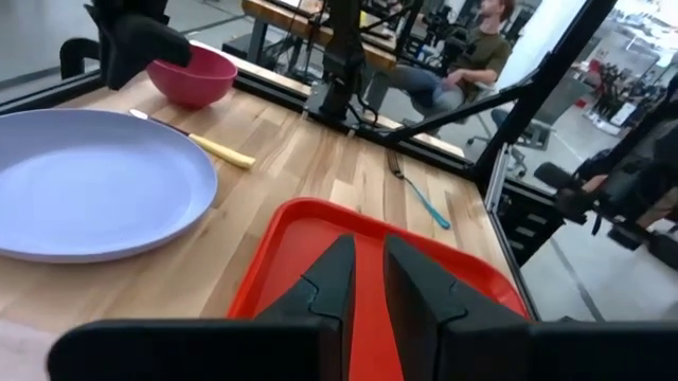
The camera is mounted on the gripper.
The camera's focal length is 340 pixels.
(1) Tell me whether the pale-handled utensil at (241, 160) is left or right of the end effector.
Solution: left
(2) 20 cm forward along the gripper axis — would that still leave it short of the pale-handled utensil at (241, 160)? Answer yes or no.
Solution: yes
